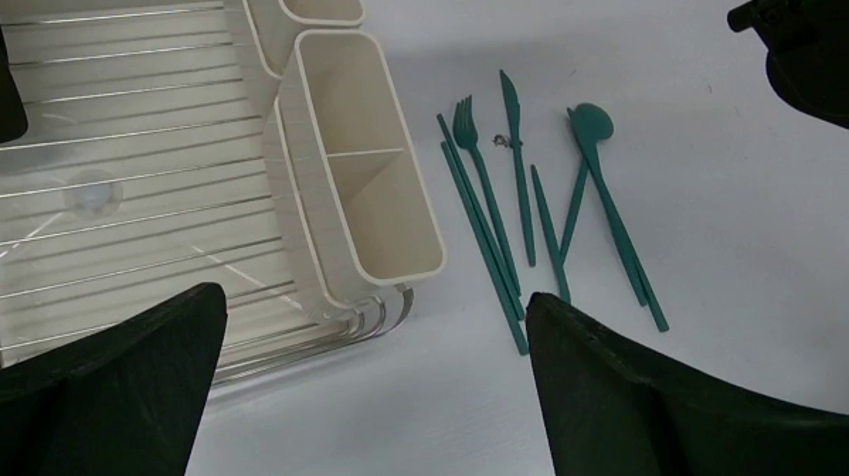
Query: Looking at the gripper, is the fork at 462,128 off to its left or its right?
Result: Right.
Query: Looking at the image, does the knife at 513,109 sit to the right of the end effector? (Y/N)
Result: Y.
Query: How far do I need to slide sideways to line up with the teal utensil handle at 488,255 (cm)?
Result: 8.0 cm to the right.
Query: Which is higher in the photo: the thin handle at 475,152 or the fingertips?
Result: The thin handle at 475,152.
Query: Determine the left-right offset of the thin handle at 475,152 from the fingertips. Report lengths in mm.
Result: 72 mm to the right.
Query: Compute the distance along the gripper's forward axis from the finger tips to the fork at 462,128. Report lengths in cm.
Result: 30.0 cm.
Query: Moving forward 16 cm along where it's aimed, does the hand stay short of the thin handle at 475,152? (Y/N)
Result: Y.
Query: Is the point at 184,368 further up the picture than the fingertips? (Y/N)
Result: N.
